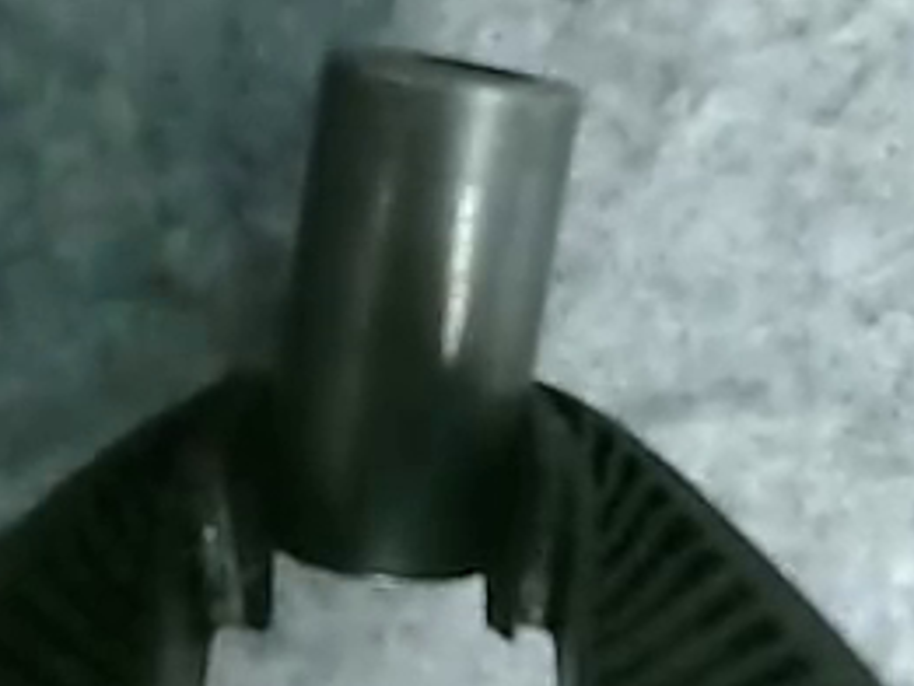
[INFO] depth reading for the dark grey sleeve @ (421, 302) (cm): 11.1
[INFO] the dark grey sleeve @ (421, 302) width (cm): 1.8
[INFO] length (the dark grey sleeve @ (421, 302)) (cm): 3.7
